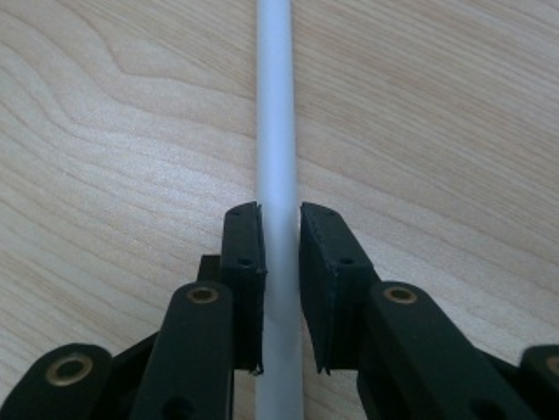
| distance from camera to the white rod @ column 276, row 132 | 9.9 centimetres |
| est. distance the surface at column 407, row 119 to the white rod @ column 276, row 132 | 5.5 centimetres |
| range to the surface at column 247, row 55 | 13.4 centimetres |
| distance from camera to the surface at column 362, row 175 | 12.5 centimetres |
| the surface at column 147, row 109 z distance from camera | 12.7 centimetres |
